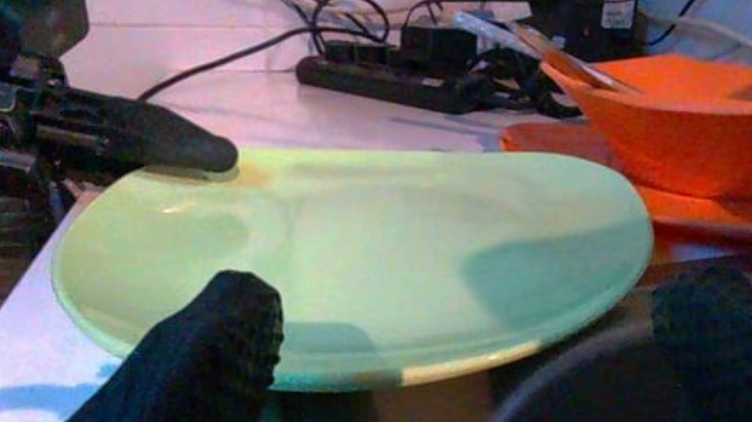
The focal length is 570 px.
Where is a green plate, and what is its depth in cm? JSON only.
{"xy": [420, 268], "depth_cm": 21.0}
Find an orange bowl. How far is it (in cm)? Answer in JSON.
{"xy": [712, 130], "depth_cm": 27.0}
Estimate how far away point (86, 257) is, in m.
0.18
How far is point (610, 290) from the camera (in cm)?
18.1
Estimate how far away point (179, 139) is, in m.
0.27
